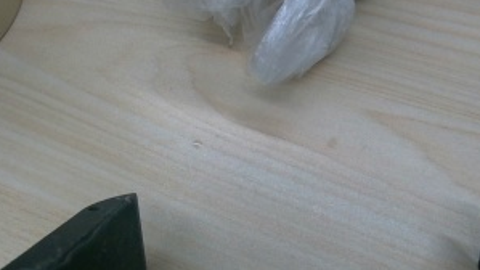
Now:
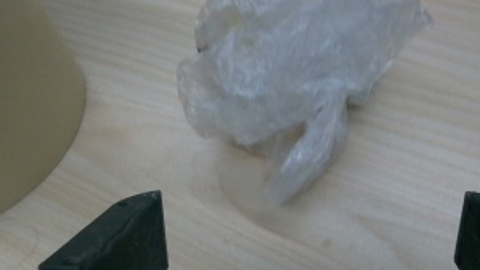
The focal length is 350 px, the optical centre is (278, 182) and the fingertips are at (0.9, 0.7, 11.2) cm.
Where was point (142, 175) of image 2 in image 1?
[90, 74]
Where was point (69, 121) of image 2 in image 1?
[0, 18]
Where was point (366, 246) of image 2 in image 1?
[384, 146]
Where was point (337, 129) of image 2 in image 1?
[339, 11]
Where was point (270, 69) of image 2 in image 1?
out of view
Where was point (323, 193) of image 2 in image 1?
[324, 86]
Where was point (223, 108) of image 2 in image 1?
out of view
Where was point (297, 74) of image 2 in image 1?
out of view
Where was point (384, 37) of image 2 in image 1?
out of view
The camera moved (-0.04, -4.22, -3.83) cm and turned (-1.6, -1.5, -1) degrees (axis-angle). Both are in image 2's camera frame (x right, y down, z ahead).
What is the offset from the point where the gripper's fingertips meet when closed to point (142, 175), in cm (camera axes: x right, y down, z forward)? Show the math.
Match in image 1: (90, 74)
Lens distortion: small
Without the rotation = (90, 74) rotated by (1.6, 1.5, 1) degrees = (102, 62)
Shift in y = 62 − 175 = -113 px
Pixels from centre = 62 − 182 = -120 px
Depth = (focal length × move down − pixels from centre × move ahead) / shift = (350 × (-4.22) − (-120) × (-3.83)) / (-113) = (-1477 − 459.6) / (-113) = -1936.6 / (-113) = 17.1 cm
Right of the camera = (x − centre x) × depth / focal length = (142 − 278) × 17.1 / 350 = -6.6 cm
Down from the camera = (y − centre y) × depth / focal length = (175 − 182) × 17.1 / 350 = -0.3 cm
From the fingertips = (right, down, depth) − fingertips = (-6.6, -0.3, 17.1) − (0.9, 0.7, 11.2) = (-7.5, -1.0, 5.9) cm
Would closing now pinch that exact spot? no
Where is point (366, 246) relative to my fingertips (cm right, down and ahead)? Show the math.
Match in image 1: (384, 146)
Lens distortion: small
Without the rotation = (384, 146) rotated by (1.6, 1.5, 1) degrees = (395, 138)
Shift in y = 138 − 246 = -108 px
Pixels from centre = 138 − 182 = -44 px
Depth = (focal length × move down − pixels from centre × move ahead) / shift = (350 × (-4.22) − (-44) × (-3.83)) / (-108) = (-1477 − 168.52) / (-108) = -1645.52 / (-108) = 15.2 cm
Right of the camera = (x − centre x) × depth / focal length = (366 − 278) × 15.2 / 350 = 3.8 cm
Down from the camera = (y − centre y) × depth / focal length = (246 − 182) × 15.2 / 350 = 2.8 cm
From the fingertips = (right, down, depth) − fingertips = (3.8, 2.8, 15.2) − (0.9, 0.7, 11.2) = (2.9, 2.1, 4.0) cm
Would closing now pinch that exact spot? no
